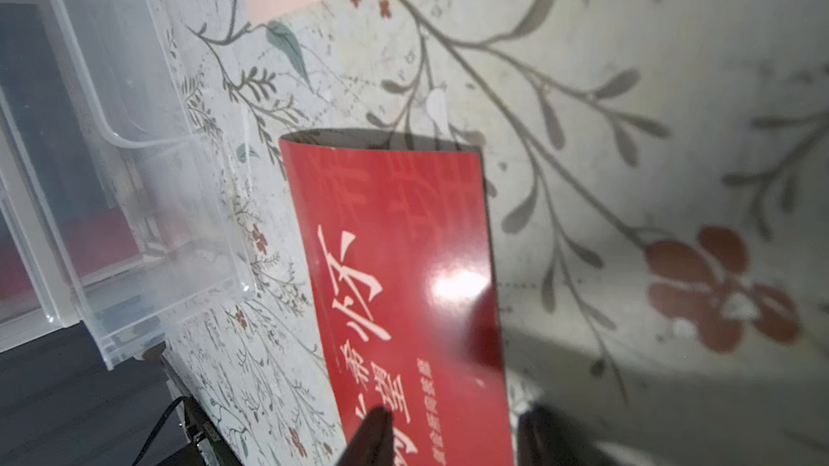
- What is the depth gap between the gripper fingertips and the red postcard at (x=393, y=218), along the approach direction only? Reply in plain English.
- Only counting the approach direction, the red postcard at (x=393, y=218) is forward of the fingertip plane by 3.3 cm.
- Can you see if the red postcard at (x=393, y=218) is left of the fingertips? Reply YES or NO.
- YES
